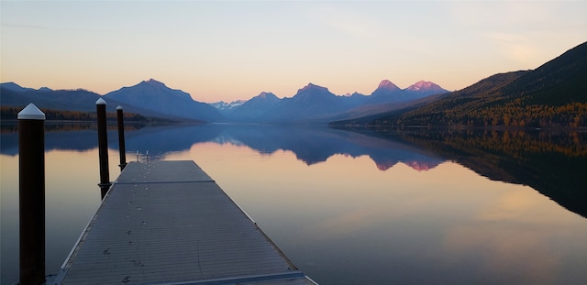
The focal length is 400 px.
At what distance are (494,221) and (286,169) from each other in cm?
1763

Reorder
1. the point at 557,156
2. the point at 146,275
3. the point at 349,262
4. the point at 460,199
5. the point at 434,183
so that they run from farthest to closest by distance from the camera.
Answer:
the point at 557,156 → the point at 434,183 → the point at 460,199 → the point at 349,262 → the point at 146,275

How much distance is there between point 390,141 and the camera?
71.6 meters

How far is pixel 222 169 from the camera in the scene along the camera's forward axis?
1239 inches

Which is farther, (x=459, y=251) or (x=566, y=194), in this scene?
(x=566, y=194)

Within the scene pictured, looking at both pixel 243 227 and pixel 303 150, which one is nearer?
pixel 243 227

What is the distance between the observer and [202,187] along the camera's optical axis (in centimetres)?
1875

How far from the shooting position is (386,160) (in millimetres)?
39188

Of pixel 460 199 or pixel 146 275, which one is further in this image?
pixel 460 199

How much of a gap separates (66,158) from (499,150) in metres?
48.8

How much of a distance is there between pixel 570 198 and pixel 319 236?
620 inches

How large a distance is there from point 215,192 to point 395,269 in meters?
8.98

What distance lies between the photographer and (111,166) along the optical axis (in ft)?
105

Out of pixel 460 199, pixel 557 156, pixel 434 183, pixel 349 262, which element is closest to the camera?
pixel 349 262

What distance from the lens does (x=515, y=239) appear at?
14.0 m

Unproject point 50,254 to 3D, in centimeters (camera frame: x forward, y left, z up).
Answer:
(1162, 702, -324)

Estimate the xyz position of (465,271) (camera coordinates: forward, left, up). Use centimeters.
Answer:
(1086, -465, -350)

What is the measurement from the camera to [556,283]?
10.2 metres

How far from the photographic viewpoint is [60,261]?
11141 mm

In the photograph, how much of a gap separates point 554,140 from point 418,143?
28.4 meters

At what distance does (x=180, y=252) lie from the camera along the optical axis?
9.41 metres

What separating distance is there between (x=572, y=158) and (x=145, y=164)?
41.3 m

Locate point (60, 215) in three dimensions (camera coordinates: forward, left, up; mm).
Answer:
(16234, 9395, -2965)
